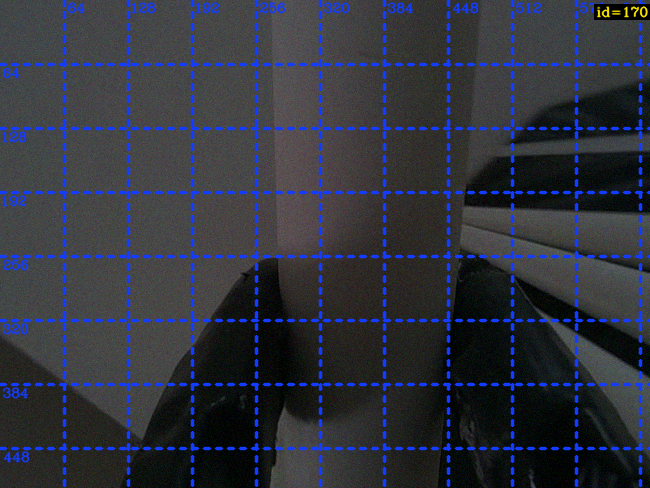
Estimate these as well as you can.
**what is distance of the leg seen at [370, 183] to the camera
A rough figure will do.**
about 6 centimeters

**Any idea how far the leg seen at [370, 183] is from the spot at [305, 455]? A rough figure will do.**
about 6 centimeters

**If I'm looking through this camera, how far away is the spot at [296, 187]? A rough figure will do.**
about 7 centimeters

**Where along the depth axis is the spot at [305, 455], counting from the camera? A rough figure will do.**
about 8 centimeters

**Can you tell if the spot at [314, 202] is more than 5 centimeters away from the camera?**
yep

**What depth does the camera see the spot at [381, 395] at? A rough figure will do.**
about 7 centimeters

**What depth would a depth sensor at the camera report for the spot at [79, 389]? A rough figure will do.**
about 69 centimeters

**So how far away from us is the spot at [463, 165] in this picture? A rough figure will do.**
about 7 centimeters

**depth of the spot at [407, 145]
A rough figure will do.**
about 6 centimeters

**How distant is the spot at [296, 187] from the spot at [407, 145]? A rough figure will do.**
about 2 centimeters

